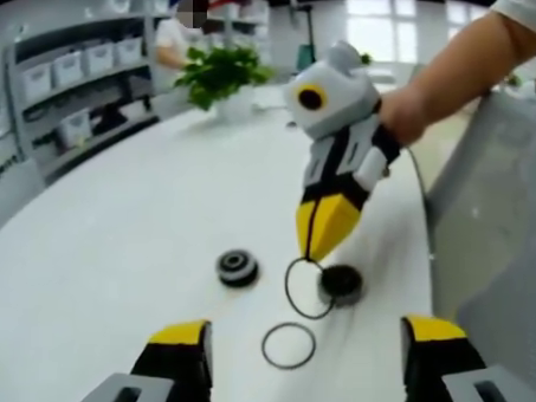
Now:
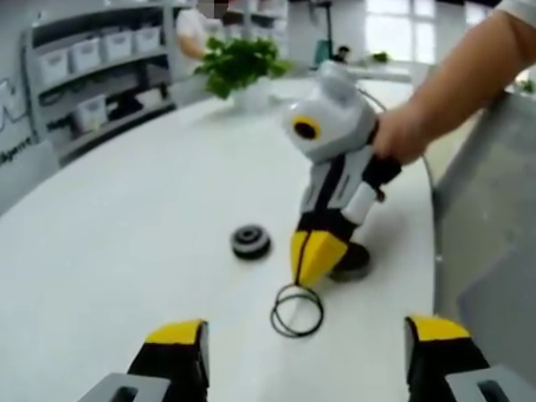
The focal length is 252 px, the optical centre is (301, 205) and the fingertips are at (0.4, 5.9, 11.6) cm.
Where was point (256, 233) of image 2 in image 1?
[242, 259]
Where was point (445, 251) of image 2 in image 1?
[440, 259]
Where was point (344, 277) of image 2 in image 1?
[338, 303]
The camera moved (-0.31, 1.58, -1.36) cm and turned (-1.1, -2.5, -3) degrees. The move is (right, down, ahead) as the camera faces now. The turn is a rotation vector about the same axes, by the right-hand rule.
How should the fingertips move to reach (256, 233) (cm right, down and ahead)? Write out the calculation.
In image 1: (242, 259)
Lens distortion: too large to triangulate
Depth by eye ≈ 26.1 cm
Right of the camera = (x − centre x) × depth / focal length = (256 − 301) × 26.1 / 252 = -4.7 cm
Down from the camera = (y − centre y) × depth / focal length = (233 − 205) × 26.1 / 252 = 2.9 cm
Offset = (right, down, depth) − fingertips = (-4.7, 2.9, 26.1) − (0.4, 5.9, 11.6) = (-5.1, -3.0, 14.5) cm
Would closing now pinch that exact spot? no
